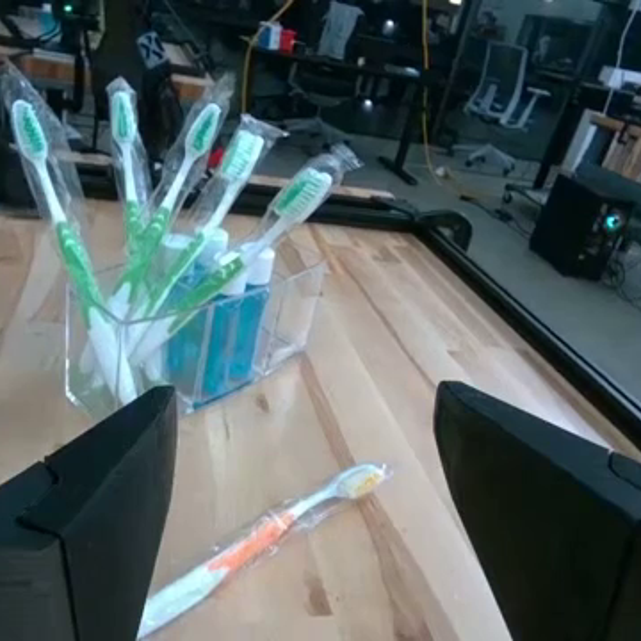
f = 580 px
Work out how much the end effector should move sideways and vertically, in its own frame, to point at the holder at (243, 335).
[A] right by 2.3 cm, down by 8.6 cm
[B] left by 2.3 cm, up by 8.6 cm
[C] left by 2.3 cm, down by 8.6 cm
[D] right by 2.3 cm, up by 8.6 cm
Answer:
[C] left by 2.3 cm, down by 8.6 cm
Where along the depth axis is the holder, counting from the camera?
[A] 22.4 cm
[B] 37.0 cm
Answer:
[B] 37.0 cm
